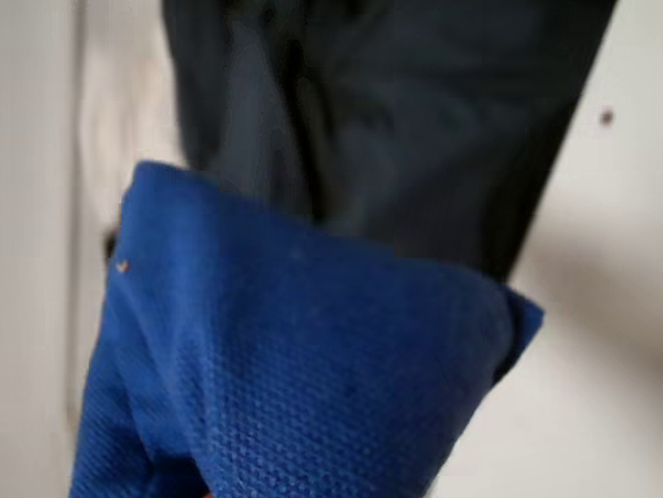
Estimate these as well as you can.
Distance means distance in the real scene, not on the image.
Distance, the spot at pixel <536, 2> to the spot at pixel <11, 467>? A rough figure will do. Straight line: 54 inches.
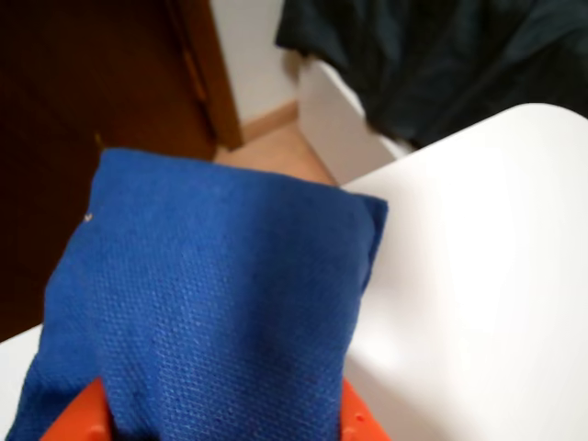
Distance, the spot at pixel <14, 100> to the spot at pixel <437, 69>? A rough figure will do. Straight line: 18 inches.
